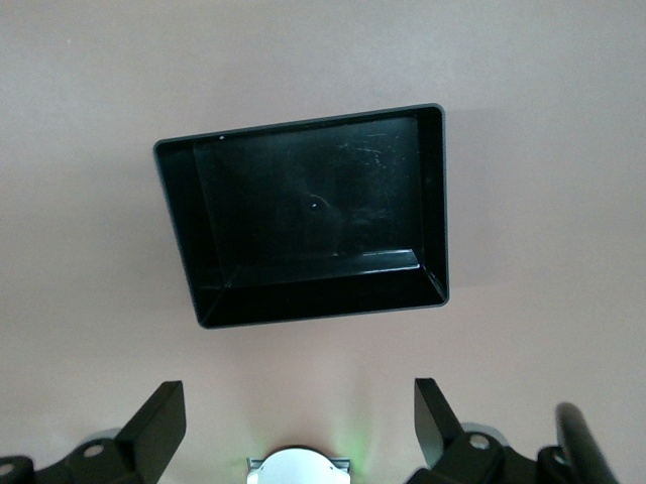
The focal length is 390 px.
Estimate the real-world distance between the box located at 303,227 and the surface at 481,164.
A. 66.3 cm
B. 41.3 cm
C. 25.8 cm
C
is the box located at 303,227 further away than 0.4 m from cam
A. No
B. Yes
B
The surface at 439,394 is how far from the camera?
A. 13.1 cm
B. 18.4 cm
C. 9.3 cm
A
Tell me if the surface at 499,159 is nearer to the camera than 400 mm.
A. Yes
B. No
B
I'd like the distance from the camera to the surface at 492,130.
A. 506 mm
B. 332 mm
A
